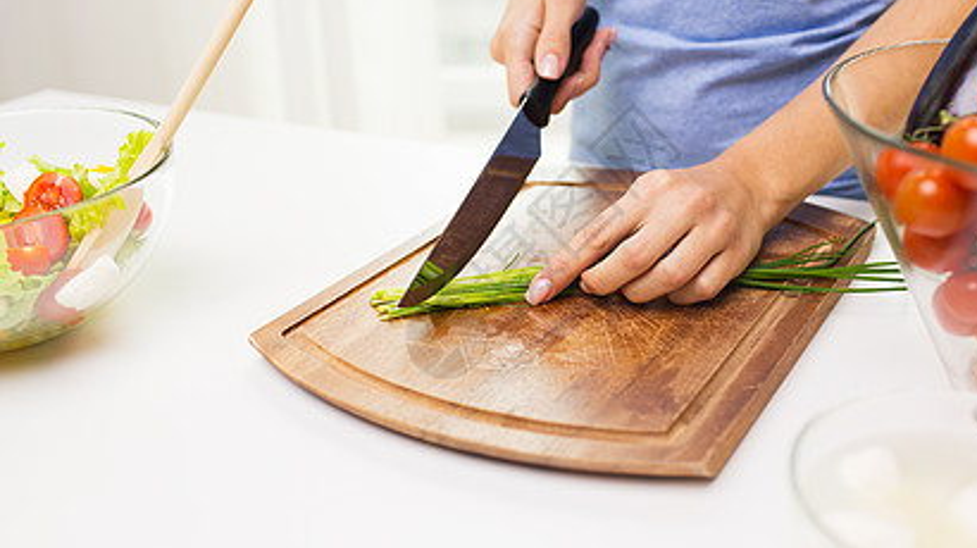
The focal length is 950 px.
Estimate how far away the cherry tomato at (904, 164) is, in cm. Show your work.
Opposite edges: (880, 192), (929, 144)
Actual size ≈ 4.3 cm
Size in the image = √((929 - 880)² + (192 - 144)²) = 69 px
Depth = focal length · actual size / size in the image = 950 · 4.3 / 69 = 59.2 cm
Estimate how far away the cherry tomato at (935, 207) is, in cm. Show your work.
Opposite edges: (892, 202), (969, 202)
Actual size ≈ 4.6 cm
Size in the image = 969 - 892 = 77 px
Depth = focal length · actual size / size in the image = 950 · 4.6 / 77 = 56.8 cm
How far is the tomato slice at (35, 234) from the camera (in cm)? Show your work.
Opposite edges: (4, 237), (70, 237)
Actual size ≈ 5.5 cm
Size in the image = 70 - 4 = 66 px
Depth = focal length · actual size / size in the image = 950 · 5.5 / 66 = 79.2 cm
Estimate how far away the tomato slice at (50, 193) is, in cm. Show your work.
Opposite edges: (23, 204), (82, 191)
Actual size ≈ 5.7 cm
Size in the image = √((82 - 23)² + (204 - 191)²) = 60 px
Depth = focal length · actual size / size in the image = 950 · 5.7 / 60 = 90.2 cm
